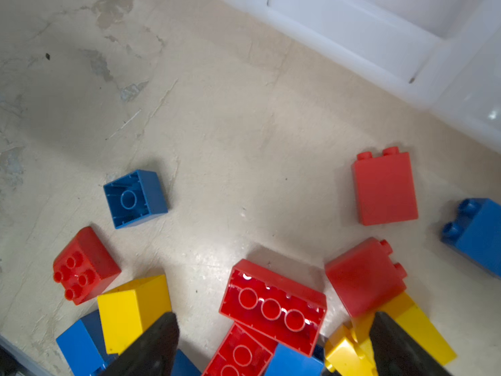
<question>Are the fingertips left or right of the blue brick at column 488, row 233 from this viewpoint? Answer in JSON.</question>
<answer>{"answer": "left"}</answer>
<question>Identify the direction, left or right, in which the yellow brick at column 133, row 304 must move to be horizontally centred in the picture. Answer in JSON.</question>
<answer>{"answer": "right"}</answer>
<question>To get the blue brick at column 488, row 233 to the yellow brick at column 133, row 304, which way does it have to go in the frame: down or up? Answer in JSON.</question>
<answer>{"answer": "down"}</answer>
